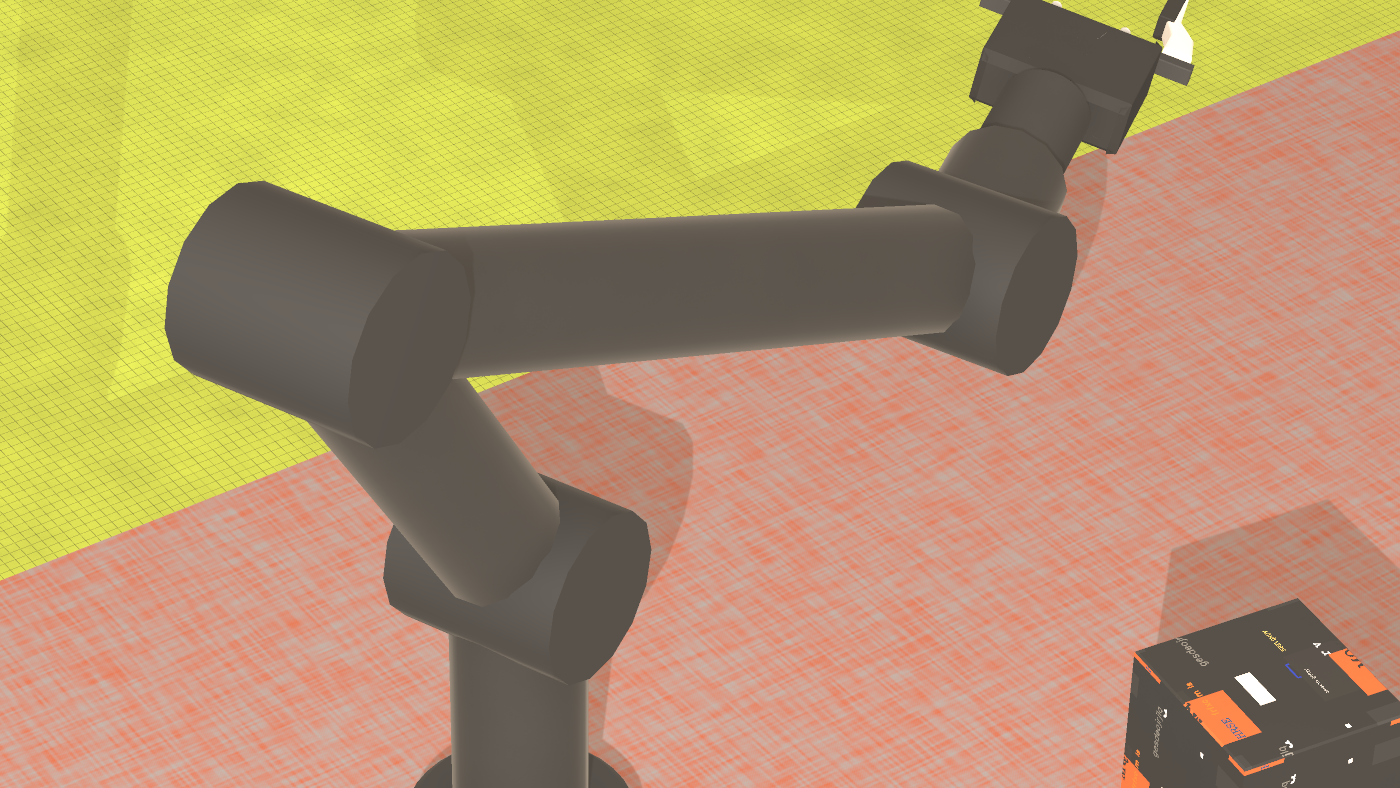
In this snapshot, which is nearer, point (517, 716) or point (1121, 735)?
point (517, 716)

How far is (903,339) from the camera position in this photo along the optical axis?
2063mm

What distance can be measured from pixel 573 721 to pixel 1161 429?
0.437 m

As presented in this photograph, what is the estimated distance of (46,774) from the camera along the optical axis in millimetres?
1795

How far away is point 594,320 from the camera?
1550mm

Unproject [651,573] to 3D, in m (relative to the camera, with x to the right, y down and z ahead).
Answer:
(-0.022, 0.081, 1.912)

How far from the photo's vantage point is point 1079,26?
75.99 inches

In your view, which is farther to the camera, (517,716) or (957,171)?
(957,171)

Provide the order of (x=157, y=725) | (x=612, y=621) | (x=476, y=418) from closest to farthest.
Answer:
(x=476, y=418) → (x=612, y=621) → (x=157, y=725)

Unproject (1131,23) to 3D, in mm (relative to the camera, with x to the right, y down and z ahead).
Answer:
(406, -348, 3962)

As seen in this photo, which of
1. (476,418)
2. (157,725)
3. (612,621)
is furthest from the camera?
(157,725)

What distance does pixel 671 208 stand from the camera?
3.697 m

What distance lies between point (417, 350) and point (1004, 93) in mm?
511

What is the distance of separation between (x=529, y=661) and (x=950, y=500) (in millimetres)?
380

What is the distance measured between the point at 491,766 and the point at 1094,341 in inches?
19.72

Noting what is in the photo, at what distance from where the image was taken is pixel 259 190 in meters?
1.461

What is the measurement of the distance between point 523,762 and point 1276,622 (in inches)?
12.29

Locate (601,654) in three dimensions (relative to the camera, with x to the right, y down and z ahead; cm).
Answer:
(-3.9, 10.2, 165.7)

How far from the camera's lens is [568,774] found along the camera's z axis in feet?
5.563

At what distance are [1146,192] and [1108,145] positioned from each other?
0.883 ft

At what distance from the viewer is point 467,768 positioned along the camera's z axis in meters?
1.695

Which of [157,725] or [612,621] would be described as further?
[157,725]

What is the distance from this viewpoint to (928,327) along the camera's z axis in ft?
5.794
